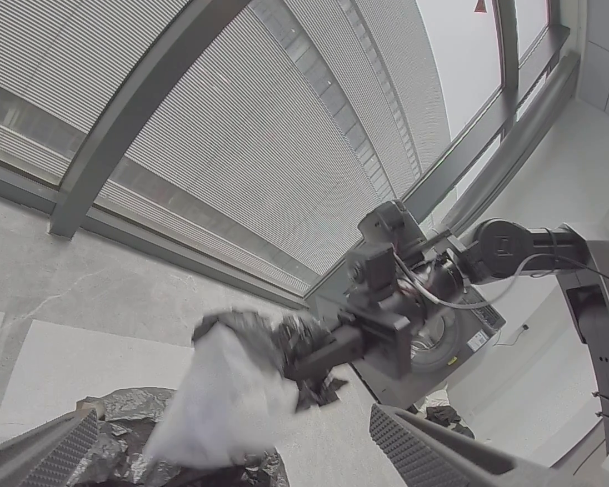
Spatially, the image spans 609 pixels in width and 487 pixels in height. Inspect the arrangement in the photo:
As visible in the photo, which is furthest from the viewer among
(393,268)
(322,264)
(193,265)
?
(322,264)

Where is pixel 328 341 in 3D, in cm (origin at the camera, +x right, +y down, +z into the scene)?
(2.1, 7.6, 22.3)

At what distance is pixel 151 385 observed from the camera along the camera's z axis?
48.8cm

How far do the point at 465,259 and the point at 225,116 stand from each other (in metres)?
0.744

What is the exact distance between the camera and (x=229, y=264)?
1184 millimetres

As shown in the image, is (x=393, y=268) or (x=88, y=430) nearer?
(x=88, y=430)

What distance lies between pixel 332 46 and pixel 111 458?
1085 mm

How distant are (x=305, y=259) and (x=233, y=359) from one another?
1343 mm

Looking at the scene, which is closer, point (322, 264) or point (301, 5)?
point (301, 5)

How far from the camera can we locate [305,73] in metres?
0.859

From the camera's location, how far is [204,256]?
1072 millimetres

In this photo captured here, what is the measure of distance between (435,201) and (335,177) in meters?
0.749

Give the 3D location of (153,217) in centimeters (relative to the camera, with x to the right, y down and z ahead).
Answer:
(-48.2, -9.2, 84.9)

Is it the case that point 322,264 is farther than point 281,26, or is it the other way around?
point 322,264

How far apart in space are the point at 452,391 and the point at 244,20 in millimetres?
1924

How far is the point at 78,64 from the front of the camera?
0.484 meters

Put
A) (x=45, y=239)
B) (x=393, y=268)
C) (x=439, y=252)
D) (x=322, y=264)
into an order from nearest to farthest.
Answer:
(x=393, y=268)
(x=439, y=252)
(x=45, y=239)
(x=322, y=264)

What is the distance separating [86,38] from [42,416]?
2.566ft

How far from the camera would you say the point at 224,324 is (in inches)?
6.80

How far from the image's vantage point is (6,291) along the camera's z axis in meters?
0.342

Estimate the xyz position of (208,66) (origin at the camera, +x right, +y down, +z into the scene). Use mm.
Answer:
(-230, -479, 677)

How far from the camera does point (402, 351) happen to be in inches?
8.22

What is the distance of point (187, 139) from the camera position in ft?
2.516
